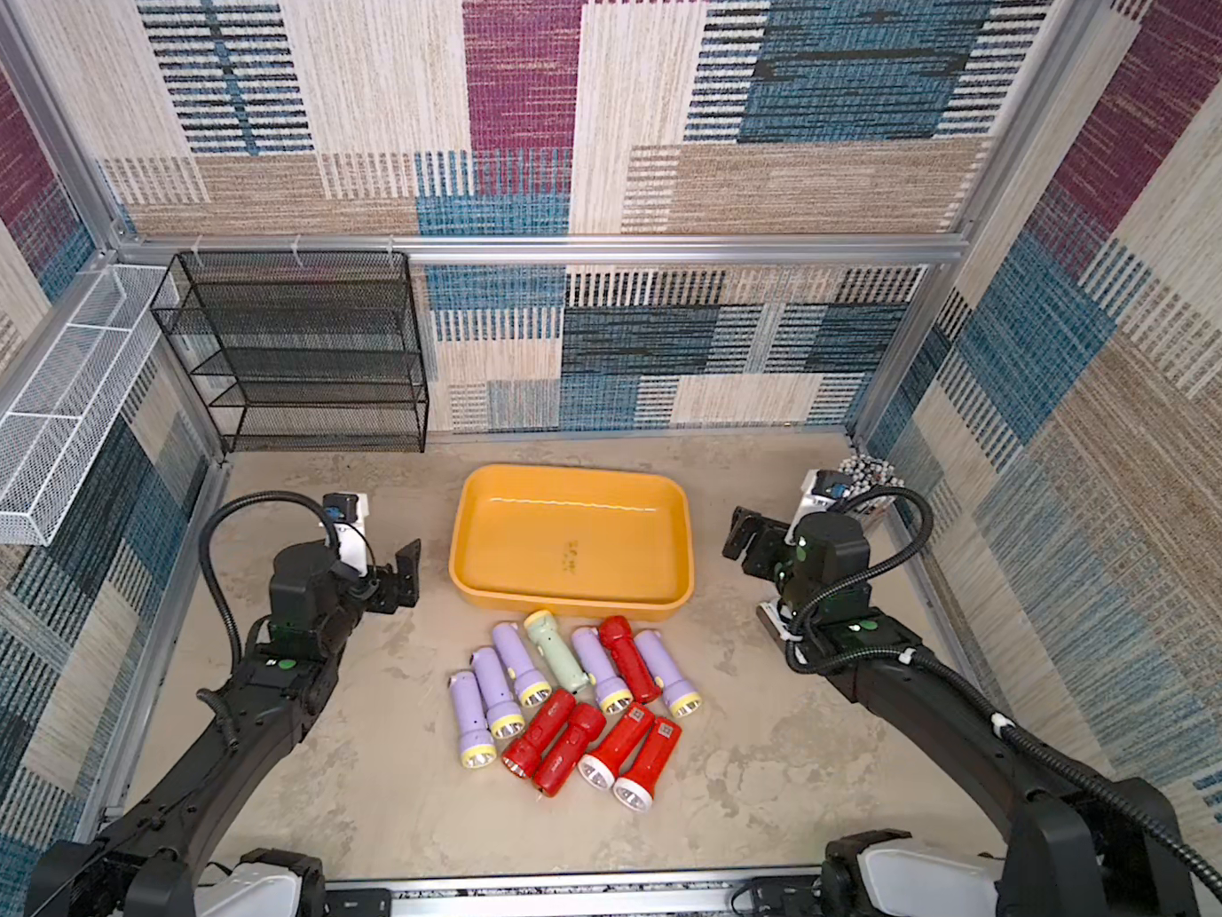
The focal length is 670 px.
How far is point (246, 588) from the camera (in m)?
1.034
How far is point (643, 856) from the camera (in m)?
0.795
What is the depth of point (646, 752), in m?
0.849
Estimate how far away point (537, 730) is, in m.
0.854
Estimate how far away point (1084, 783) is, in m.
0.426
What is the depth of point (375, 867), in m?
0.789
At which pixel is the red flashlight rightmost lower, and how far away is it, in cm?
(634, 788), 79.8 cm
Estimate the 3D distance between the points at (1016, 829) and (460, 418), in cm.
97.4
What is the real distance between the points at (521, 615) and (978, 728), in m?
0.570
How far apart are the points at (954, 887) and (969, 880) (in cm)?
2.3
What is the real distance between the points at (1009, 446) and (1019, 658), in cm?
28.2
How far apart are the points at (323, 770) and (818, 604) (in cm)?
62.8
